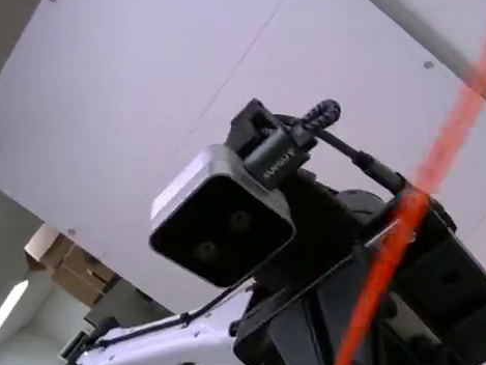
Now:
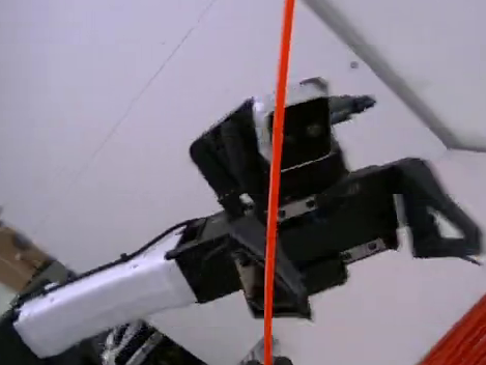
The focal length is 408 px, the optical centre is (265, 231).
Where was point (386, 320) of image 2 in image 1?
hidden
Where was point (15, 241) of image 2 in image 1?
[86, 256]
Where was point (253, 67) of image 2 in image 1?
[318, 75]
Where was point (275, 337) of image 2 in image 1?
hidden
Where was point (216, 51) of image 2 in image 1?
[278, 61]
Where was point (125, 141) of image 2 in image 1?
[190, 159]
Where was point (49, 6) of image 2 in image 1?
[114, 31]
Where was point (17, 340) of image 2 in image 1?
moved
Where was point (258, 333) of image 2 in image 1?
hidden
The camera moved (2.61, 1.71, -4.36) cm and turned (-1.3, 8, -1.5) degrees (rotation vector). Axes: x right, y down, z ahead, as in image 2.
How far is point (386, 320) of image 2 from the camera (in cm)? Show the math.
Match in image 1: hidden, so can't triangulate
Depth ≈ 73.4 cm
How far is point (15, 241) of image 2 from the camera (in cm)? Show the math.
Match in image 1: (86, 256)
Lens distortion: small
With the camera's turn undone = (86, 256) rotated by (1.3, -8, 1.5) degrees = (13, 242)
Parallax in x = 13 - 15 = -2 px, too small to triangulate
Depth ≈ 259.8 cm
